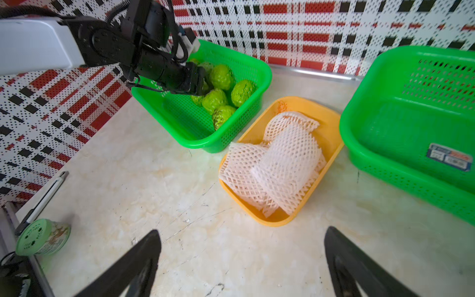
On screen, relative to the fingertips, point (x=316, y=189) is higher.
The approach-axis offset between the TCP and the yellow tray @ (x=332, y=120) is 25.1 centimetres.
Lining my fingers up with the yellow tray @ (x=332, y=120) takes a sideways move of 17.9 centimetres to the right.
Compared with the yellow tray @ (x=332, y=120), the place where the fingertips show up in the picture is lower.
